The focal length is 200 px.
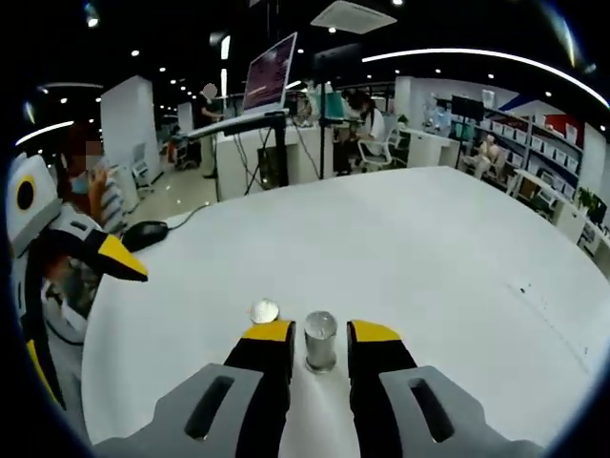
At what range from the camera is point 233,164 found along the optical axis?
4.956 feet

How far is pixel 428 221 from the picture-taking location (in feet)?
1.067

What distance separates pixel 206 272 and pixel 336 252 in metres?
0.171

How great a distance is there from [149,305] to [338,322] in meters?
0.222

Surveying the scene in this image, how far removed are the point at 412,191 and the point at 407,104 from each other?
227.77 inches

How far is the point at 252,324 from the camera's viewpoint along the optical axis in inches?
6.67

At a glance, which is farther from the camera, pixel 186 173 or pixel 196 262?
pixel 186 173

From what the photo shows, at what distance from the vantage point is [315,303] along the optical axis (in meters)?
0.193

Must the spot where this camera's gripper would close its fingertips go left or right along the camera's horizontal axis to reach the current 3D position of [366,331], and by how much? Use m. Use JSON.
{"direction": "right", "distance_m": 0.021}

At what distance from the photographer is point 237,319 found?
0.174 metres

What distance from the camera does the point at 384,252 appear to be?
258mm

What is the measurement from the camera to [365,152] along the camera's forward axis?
6.715 feet

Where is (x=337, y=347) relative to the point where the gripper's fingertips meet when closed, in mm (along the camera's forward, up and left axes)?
(26, -36, -15)

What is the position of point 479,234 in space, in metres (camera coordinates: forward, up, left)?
(0.291, -0.002, -0.313)

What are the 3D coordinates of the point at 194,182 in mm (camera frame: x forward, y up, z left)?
(2968, 871, 2076)

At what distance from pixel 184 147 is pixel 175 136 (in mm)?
364

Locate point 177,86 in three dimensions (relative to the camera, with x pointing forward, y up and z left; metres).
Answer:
(3.093, 3.637, 3.407)

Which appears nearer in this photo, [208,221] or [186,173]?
[208,221]

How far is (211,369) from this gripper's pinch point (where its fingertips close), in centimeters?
8.4

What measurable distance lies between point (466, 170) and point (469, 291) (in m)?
4.123

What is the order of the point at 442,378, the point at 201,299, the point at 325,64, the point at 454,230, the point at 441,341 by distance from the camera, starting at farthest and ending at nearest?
the point at 325,64
the point at 454,230
the point at 201,299
the point at 441,341
the point at 442,378

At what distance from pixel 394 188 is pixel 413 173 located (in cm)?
20.2

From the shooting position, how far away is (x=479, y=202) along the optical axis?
41.9cm

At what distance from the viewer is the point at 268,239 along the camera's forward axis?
0.287 metres

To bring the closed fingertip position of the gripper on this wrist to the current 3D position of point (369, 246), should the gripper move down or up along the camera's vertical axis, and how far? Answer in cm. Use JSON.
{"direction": "up", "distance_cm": 4.3}

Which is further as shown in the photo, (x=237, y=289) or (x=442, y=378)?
(x=237, y=289)

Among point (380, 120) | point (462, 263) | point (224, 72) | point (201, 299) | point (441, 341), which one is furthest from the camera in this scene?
point (224, 72)
